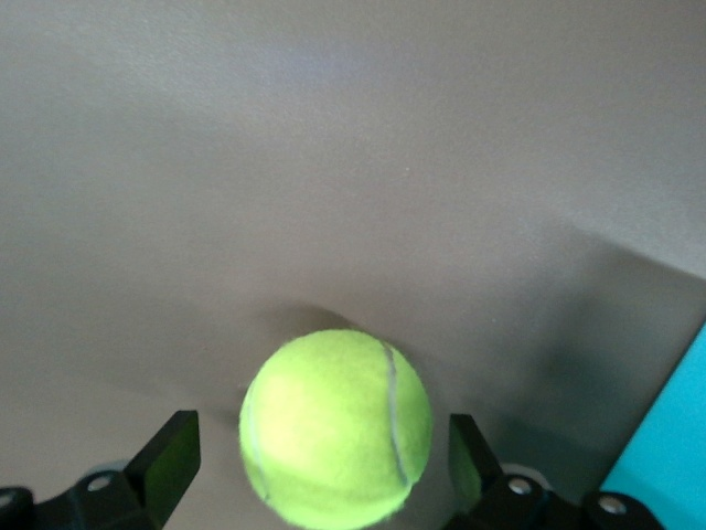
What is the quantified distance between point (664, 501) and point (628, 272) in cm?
9.2

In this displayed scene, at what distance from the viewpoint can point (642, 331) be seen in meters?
0.174

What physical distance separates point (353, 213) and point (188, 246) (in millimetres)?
68

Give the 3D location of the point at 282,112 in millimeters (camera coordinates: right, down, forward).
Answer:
(-28, -59, 162)

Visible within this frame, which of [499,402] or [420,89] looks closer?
[420,89]

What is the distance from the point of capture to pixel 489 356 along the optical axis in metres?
0.177

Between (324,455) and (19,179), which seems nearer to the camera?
(324,455)

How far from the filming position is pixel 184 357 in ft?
0.590

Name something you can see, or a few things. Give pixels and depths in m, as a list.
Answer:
- ball (335,427): 0.126 m

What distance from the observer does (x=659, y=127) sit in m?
0.160

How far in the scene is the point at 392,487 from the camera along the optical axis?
0.129 metres

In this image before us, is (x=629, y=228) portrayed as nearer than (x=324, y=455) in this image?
No

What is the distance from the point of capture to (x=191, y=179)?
167mm

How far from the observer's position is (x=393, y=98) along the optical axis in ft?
0.526

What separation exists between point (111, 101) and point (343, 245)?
0.105 meters

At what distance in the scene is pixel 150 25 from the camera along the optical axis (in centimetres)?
15.8

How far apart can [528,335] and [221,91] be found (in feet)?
0.510

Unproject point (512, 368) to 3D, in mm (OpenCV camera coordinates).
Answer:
(65, 42, 178)
